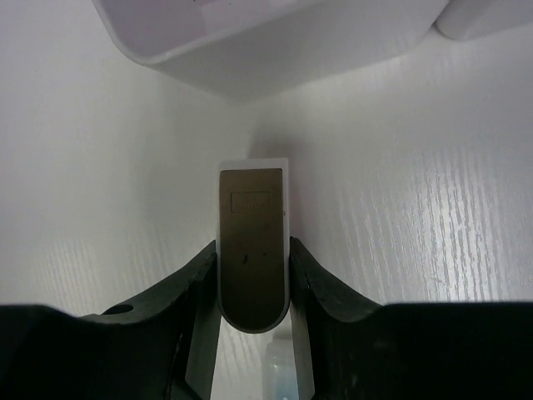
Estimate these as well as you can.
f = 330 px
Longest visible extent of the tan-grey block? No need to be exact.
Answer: Approx. 6 cm.
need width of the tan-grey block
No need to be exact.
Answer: Approx. 3 cm.
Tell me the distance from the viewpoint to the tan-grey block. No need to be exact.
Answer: Approx. 12 cm.
